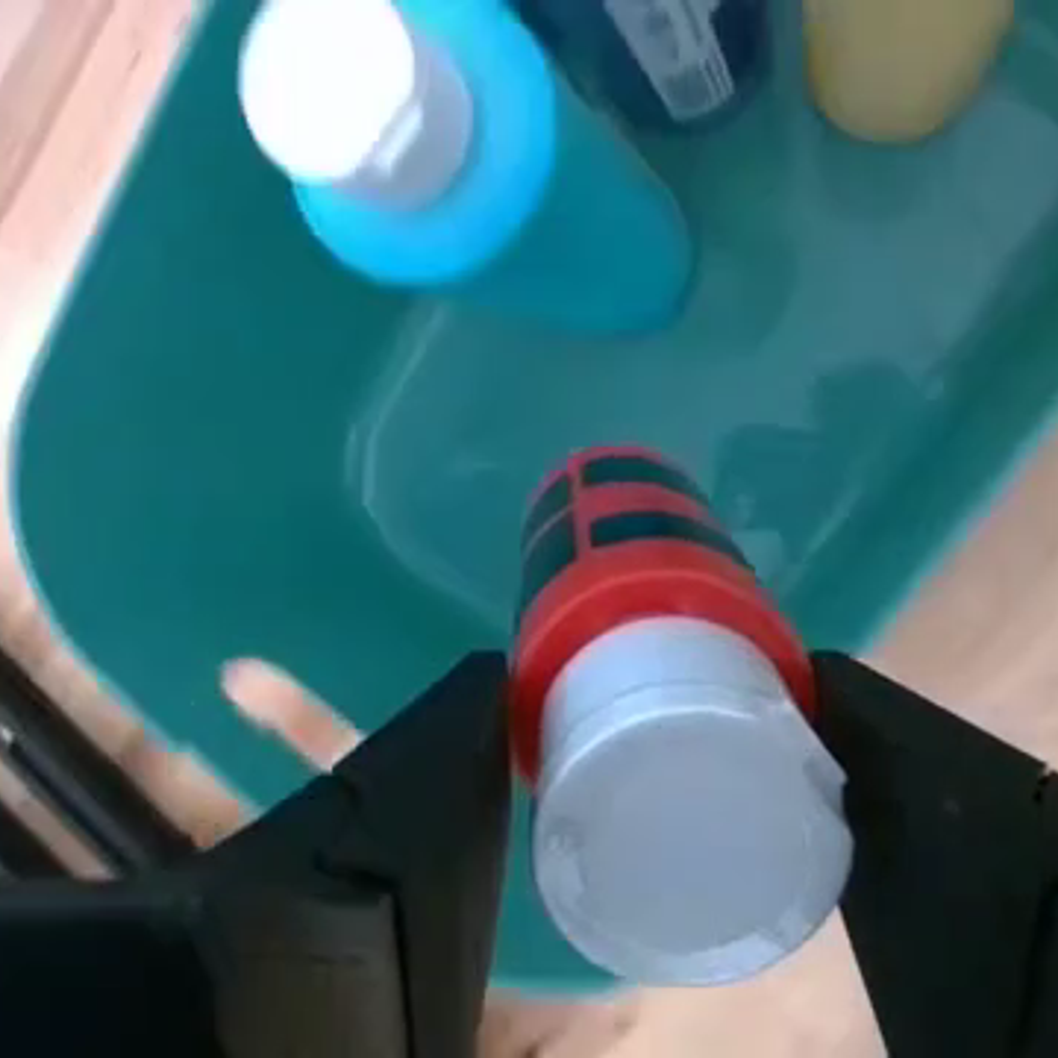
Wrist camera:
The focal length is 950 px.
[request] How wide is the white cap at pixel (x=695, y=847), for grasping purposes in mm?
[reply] 25
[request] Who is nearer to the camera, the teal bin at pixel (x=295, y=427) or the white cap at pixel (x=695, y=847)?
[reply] white cap
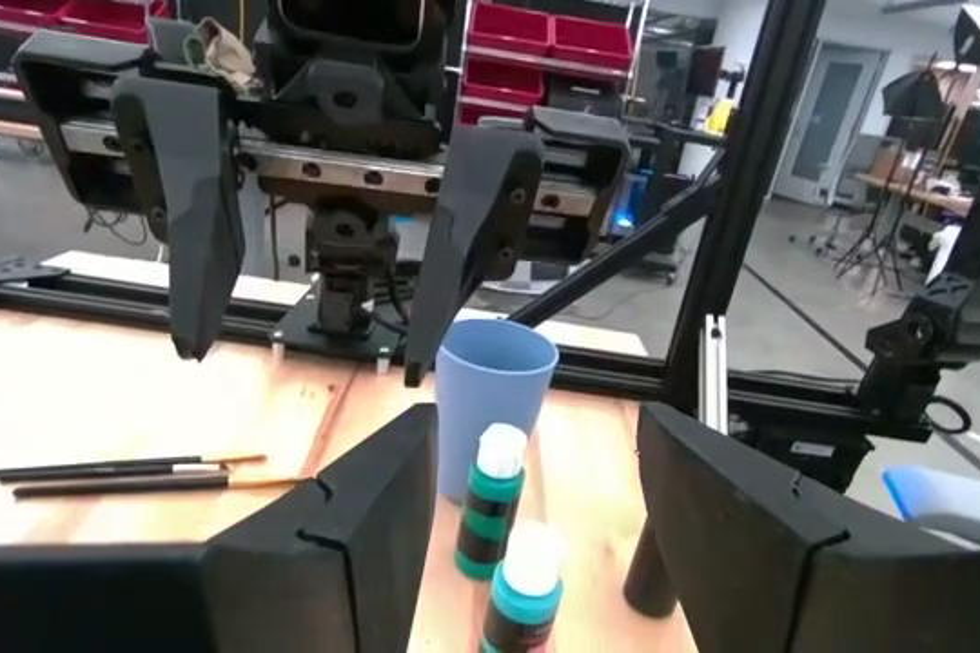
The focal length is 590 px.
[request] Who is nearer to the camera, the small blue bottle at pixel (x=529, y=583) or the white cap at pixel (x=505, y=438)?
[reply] small blue bottle
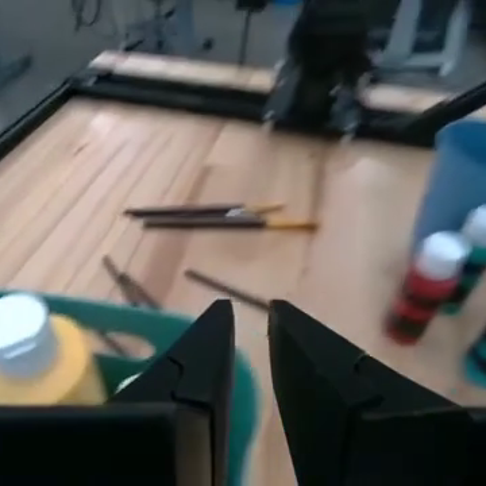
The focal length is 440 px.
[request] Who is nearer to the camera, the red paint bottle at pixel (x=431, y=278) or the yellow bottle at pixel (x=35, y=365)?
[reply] yellow bottle
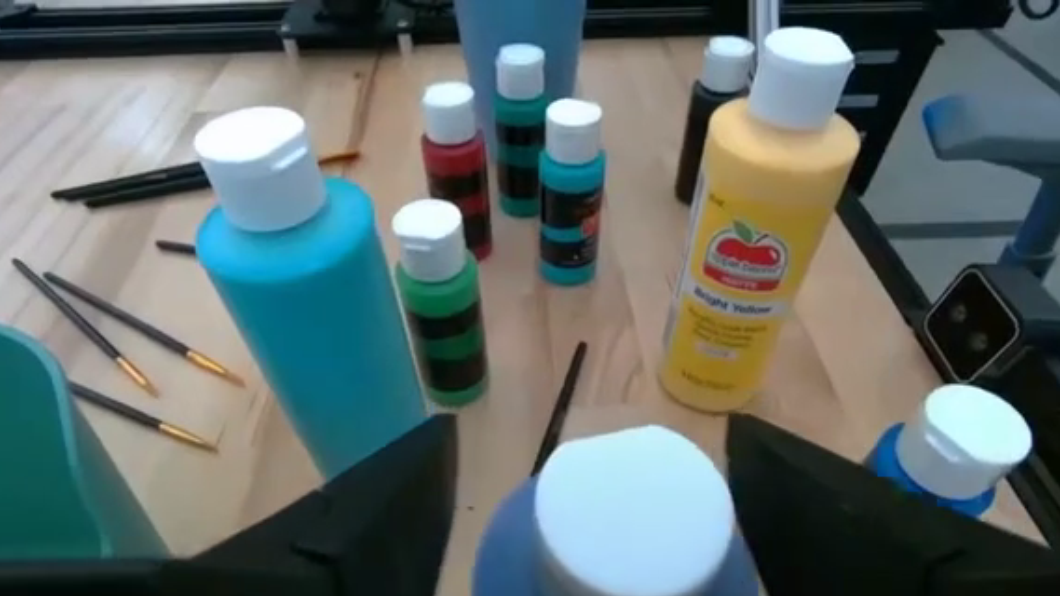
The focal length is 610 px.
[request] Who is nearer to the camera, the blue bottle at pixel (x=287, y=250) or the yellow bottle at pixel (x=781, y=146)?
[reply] blue bottle
